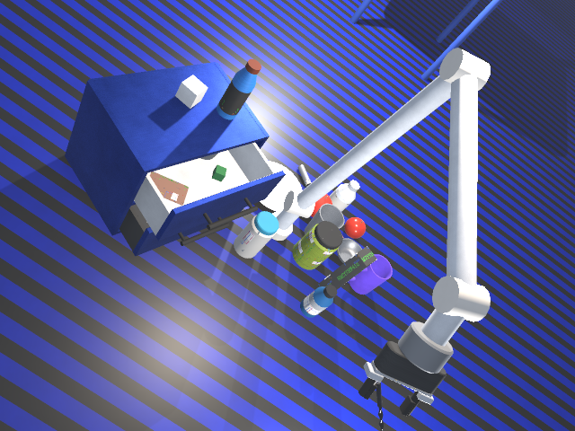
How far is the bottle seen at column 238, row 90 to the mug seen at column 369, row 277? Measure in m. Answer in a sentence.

distance from the bottle seen at column 238, row 90 to the mug seen at column 369, row 277 is roughly 0.59 metres

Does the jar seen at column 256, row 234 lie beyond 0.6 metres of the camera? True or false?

true

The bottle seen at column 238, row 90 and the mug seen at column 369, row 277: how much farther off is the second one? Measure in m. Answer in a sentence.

Behind the bottle seen at column 238, row 90, at a greater camera distance, sits the mug seen at column 369, row 277, by 0.27 metres.

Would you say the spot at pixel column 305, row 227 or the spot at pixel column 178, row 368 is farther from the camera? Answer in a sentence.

Of the spot at pixel column 305, row 227 and the spot at pixel column 178, row 368, the one sitting further away is the spot at pixel column 305, row 227.

